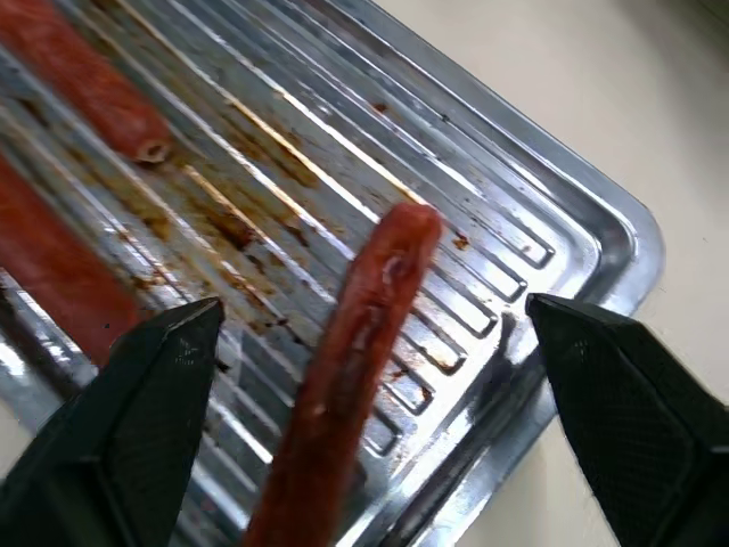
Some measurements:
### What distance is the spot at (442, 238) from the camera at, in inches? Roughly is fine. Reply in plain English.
In this image, the depth of the spot at (442, 238) is roughly 5 in.

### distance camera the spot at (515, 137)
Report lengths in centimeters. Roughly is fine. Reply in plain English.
The z-distance from the camera to the spot at (515, 137) is 14 cm.

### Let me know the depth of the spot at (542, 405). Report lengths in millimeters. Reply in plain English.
The depth of the spot at (542, 405) is 111 mm.

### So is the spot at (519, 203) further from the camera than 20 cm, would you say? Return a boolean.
false

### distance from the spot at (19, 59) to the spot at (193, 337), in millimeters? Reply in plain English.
The straight-line distance between the spot at (19, 59) and the spot at (193, 337) is 124 mm.

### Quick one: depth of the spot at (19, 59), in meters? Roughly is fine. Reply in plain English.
Measured from the camera, the spot at (19, 59) is 0.14 m away.

